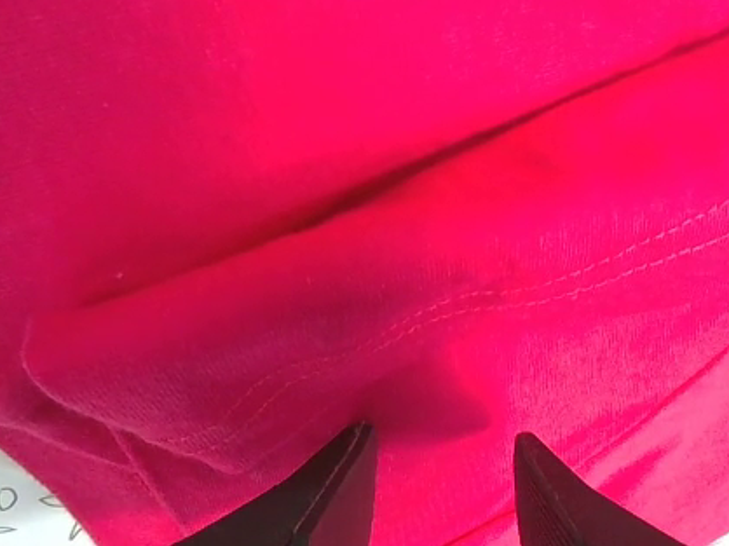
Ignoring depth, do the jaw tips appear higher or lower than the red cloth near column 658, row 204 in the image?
lower
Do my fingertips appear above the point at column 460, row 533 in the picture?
yes
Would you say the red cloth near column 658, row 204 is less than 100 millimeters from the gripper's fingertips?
yes
